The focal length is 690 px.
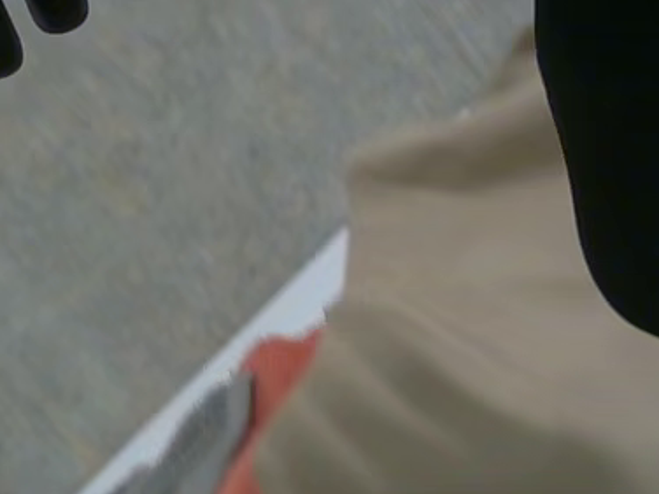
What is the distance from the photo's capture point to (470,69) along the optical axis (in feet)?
2.044

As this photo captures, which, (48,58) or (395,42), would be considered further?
(395,42)

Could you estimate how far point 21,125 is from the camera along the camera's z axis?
499mm

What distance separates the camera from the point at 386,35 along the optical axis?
0.591 metres

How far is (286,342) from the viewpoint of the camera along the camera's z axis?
0.370m

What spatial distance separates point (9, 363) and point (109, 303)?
9.0cm

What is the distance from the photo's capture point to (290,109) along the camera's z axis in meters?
0.571

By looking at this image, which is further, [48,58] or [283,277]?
[283,277]

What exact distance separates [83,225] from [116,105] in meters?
0.097

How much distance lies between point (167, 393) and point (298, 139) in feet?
0.785

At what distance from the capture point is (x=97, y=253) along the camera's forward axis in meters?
0.533

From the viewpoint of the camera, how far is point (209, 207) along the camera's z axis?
1.833 ft

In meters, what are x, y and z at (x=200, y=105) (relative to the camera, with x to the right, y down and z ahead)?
(-0.104, -0.114, 0.545)

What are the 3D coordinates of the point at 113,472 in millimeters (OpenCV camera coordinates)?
(-173, 180, 538)

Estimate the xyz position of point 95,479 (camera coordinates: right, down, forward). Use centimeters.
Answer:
(-19.3, 19.1, 55.4)

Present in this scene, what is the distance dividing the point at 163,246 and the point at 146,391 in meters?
0.122

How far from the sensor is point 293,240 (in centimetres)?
58.8

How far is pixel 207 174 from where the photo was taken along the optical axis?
55.4 cm

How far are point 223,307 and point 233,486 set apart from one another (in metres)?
0.287

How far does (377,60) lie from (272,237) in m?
0.177
